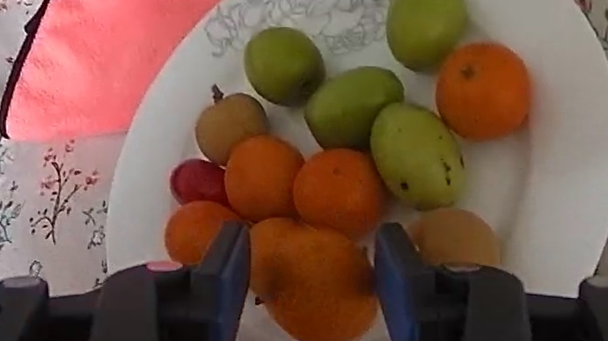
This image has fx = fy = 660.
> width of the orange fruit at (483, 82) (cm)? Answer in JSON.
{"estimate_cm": 3.0}
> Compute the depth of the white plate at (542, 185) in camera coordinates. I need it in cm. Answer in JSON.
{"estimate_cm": 19.0}
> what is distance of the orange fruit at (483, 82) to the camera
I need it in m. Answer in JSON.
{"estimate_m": 0.196}
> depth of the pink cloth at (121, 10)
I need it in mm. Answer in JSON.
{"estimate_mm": 328}
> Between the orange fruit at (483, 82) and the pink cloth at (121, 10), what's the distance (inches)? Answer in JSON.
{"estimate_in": 8.0}
